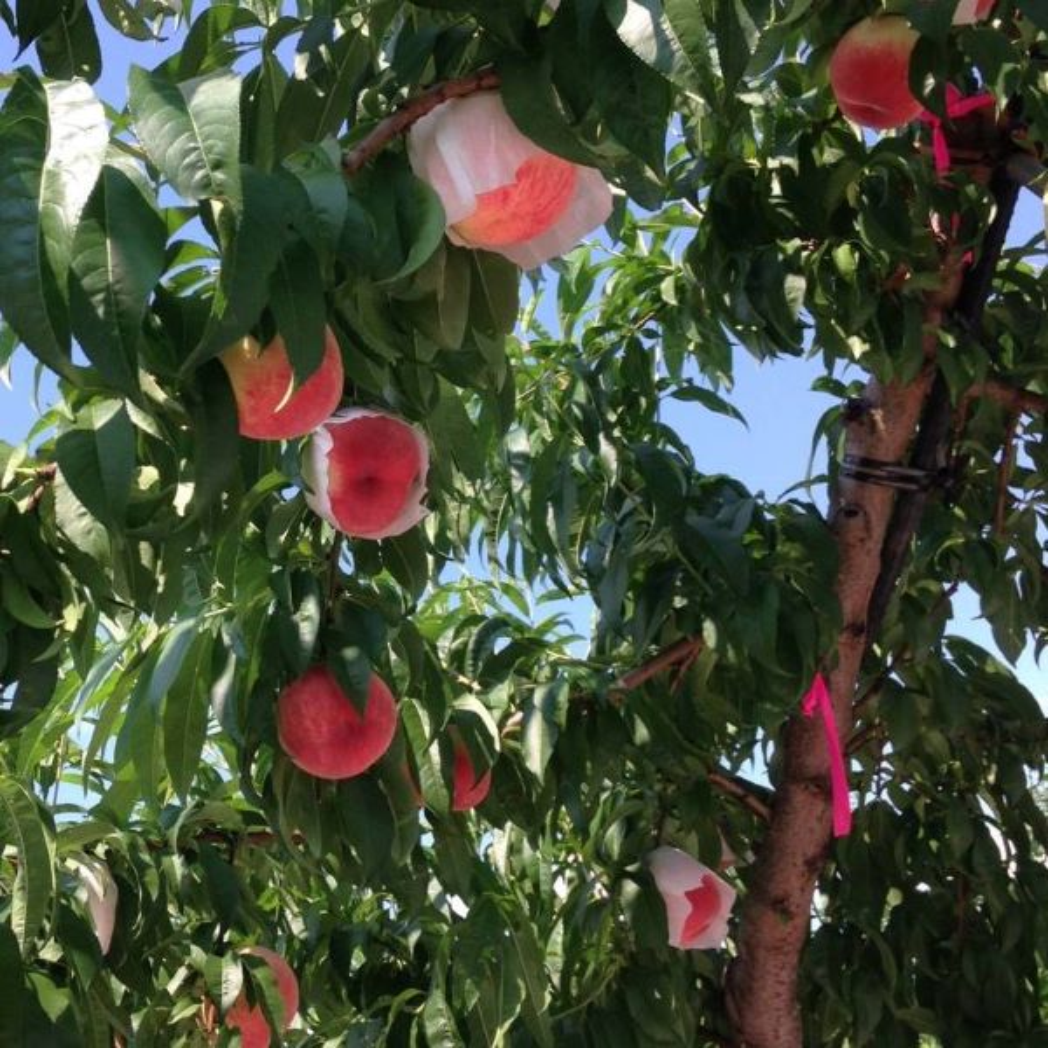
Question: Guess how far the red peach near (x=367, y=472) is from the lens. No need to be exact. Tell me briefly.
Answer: Estimated at 1.6 m.

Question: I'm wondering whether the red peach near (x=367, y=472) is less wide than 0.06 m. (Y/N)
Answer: N

